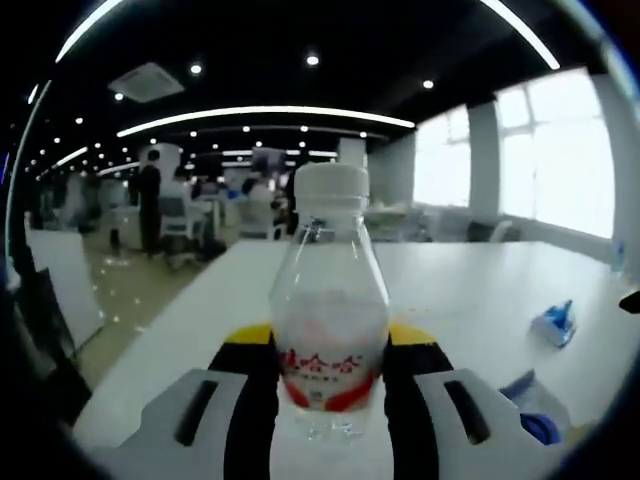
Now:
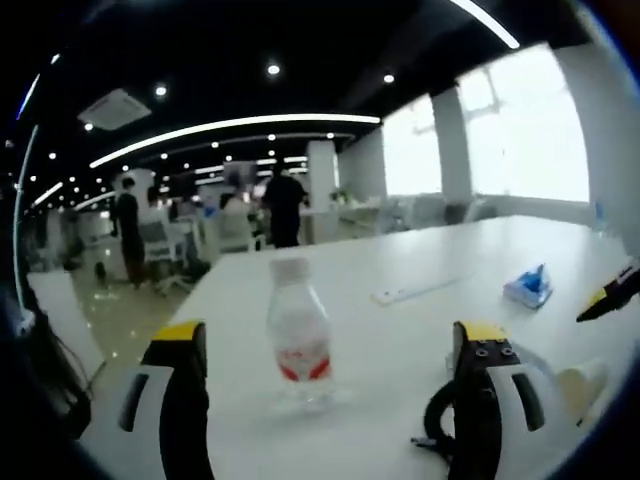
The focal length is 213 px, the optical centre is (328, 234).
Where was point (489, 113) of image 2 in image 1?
[524, 132]
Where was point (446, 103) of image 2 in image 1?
[482, 116]
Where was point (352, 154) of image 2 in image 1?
[383, 156]
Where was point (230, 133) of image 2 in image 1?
[262, 119]
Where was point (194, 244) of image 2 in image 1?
[213, 224]
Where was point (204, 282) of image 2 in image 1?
[217, 264]
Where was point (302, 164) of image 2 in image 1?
[331, 159]
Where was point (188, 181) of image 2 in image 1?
[215, 161]
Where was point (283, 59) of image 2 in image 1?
[321, 51]
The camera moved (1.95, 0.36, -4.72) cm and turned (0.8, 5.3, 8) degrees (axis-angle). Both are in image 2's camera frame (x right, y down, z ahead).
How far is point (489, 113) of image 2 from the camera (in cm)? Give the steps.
Match in image 1: (524, 132)
Lens distortion: too large to triangulate
Depth ~ 175.9 cm
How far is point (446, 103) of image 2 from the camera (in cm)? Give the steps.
Match in image 1: (482, 116)
Lens distortion: too large to triangulate
Depth ~ 238.6 cm
